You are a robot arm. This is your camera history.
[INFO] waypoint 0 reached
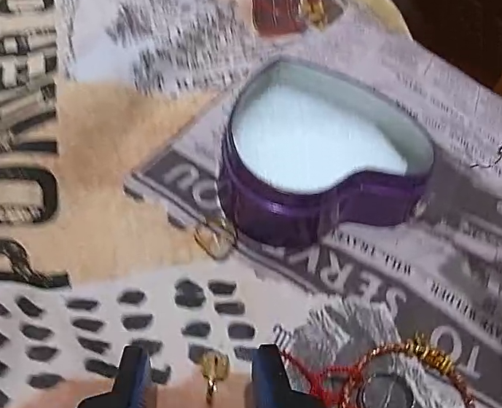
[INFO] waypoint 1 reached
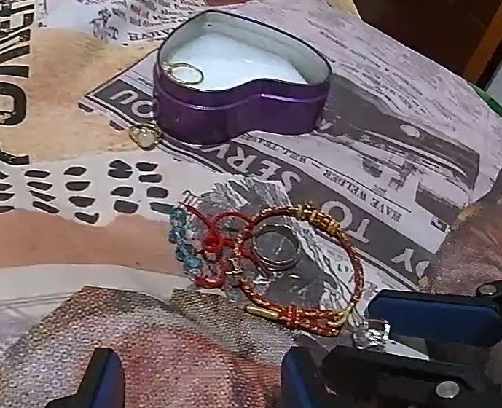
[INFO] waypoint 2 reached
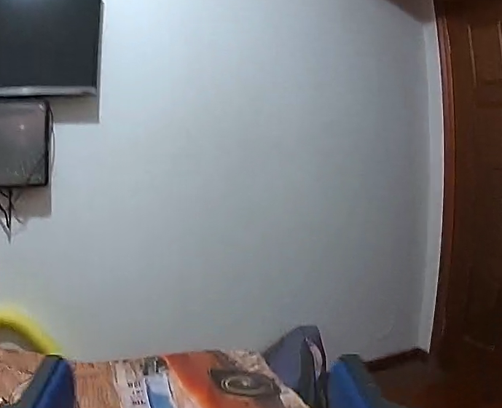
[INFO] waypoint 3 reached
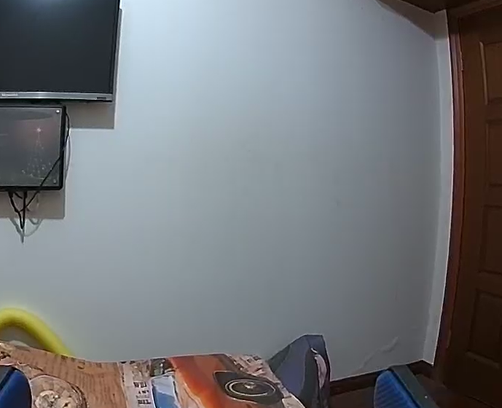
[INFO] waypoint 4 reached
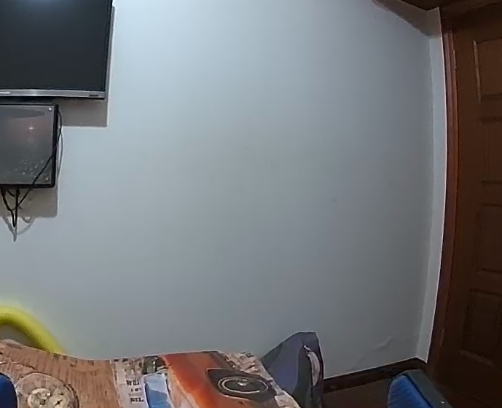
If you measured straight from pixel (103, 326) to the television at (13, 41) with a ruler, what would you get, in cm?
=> 108.3
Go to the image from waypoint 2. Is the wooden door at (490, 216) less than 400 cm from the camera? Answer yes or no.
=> Yes.
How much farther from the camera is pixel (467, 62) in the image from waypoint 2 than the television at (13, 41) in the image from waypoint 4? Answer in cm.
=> 70.4
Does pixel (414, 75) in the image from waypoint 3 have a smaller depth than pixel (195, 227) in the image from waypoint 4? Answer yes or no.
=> No.
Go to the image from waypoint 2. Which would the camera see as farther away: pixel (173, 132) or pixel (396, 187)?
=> pixel (396, 187)
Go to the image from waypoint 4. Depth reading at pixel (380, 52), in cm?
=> 209.8
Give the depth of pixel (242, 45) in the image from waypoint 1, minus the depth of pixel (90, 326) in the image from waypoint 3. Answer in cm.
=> -123.6
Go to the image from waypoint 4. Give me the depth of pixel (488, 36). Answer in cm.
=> 190.6
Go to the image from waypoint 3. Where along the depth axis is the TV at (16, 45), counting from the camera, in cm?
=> 130.8
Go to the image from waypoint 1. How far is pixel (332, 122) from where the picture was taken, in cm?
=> 27.4
